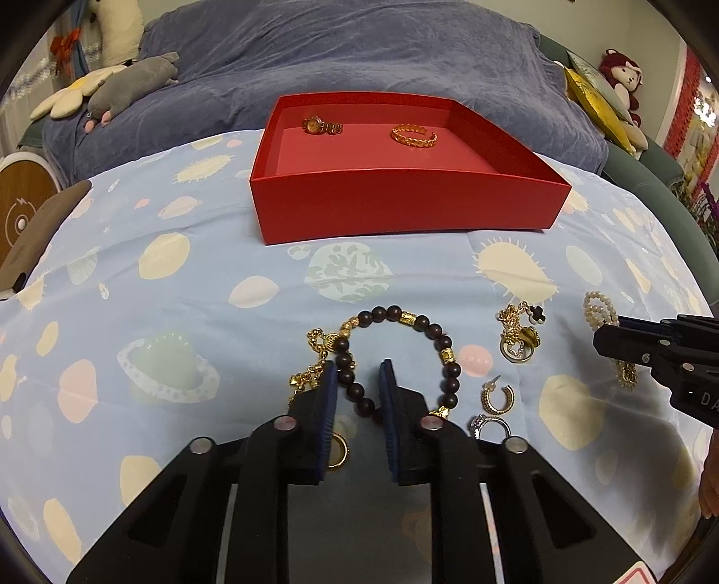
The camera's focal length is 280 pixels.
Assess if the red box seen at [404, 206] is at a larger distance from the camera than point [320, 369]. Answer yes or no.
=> yes
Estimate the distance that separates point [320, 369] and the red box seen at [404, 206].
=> 10.9 centimetres
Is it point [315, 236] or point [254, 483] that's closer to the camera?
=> point [254, 483]
